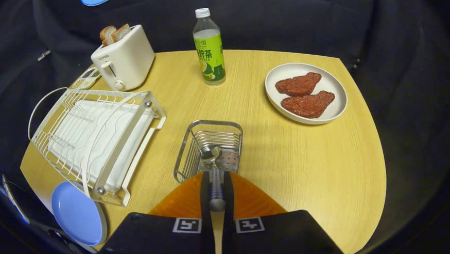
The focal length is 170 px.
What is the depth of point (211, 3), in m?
0.500
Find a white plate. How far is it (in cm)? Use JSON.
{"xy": [338, 95], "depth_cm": 33.9}
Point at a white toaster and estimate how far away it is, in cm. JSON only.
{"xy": [124, 56], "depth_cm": 38.5}
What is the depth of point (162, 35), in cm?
62.2
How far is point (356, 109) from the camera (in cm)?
32.0
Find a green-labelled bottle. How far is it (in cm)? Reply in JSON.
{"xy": [208, 49], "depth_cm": 35.3}
